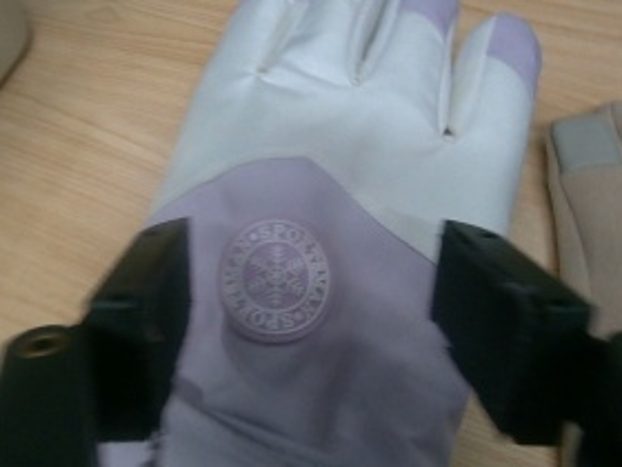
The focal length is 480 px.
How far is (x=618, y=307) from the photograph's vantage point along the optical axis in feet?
0.570

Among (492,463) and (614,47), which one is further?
(614,47)

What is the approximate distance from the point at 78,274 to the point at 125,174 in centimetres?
5.0

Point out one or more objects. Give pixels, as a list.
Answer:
- white glove [352,125]

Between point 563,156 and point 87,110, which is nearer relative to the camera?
point 563,156

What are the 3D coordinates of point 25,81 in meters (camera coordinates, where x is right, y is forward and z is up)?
(-0.147, 0.235, 0.079)

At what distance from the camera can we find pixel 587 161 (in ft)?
0.629

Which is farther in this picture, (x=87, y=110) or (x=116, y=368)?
(x=87, y=110)

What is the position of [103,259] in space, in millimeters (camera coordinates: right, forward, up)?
(-88, 196, -11)

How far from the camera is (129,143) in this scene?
0.219 meters

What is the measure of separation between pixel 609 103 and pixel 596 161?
33mm

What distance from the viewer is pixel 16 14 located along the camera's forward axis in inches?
9.00

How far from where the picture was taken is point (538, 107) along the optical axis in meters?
0.221

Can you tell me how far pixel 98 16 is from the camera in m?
0.252

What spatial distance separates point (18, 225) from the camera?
0.203 m

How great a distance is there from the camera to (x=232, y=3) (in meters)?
0.252

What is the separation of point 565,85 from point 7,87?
0.269 metres

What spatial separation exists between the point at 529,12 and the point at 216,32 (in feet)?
0.504
